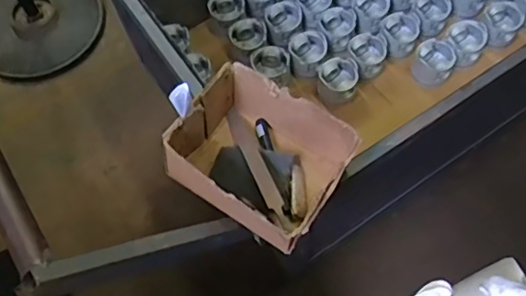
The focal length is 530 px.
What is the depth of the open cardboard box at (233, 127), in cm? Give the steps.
Edge pixels: (192, 101), (331, 195)
Physical size ≈ 21.2 cm
Apparent size = √((331 - 192)² + (195 - 101)²) = 168 px
Distance = focal length × physical size / apparent size = 530 × 21.2 / 168 = 66.9 cm
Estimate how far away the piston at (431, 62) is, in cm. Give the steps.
Edge pixels: (433, 38), (433, 86)
Physical size ≈ 11.8 cm
Apparent size = 86 - 38 = 48 px
Distance = focal length × physical size / apparent size = 530 × 11.8 / 48 = 130.3 cm
